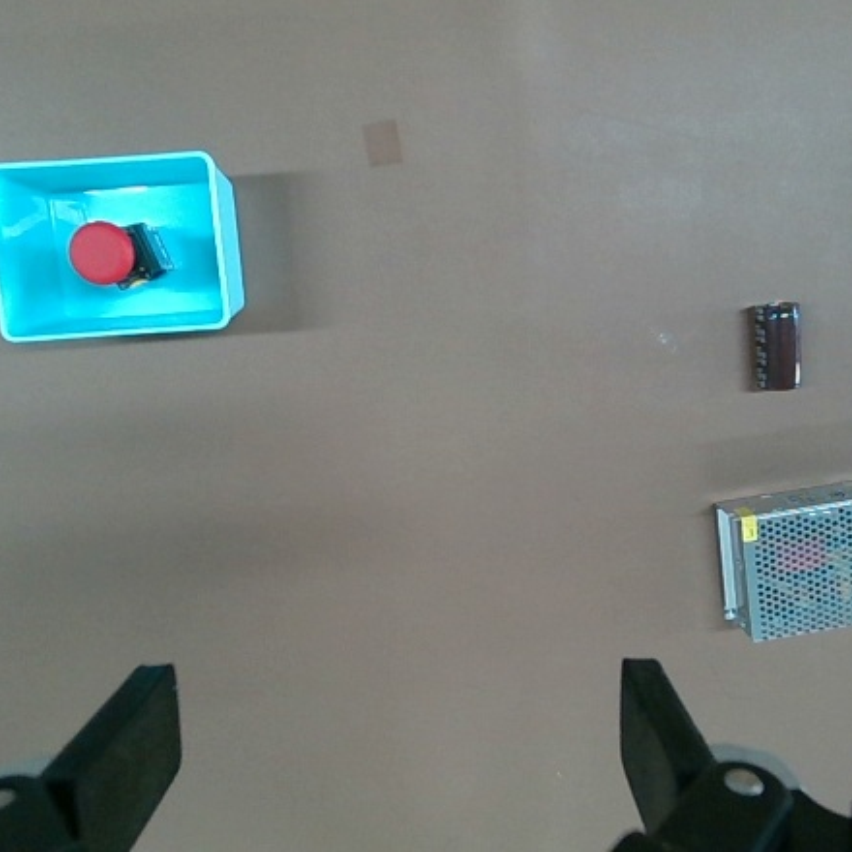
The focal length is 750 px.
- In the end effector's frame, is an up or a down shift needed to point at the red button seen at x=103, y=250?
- Shift up.
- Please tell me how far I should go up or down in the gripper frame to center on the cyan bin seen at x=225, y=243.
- You'd move 13.2 centimeters up.
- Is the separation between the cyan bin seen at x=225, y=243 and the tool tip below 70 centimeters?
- Yes.
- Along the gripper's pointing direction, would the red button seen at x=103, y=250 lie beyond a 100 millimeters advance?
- Yes.
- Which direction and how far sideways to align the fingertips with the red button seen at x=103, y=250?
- 20.2 centimeters left, more or less.
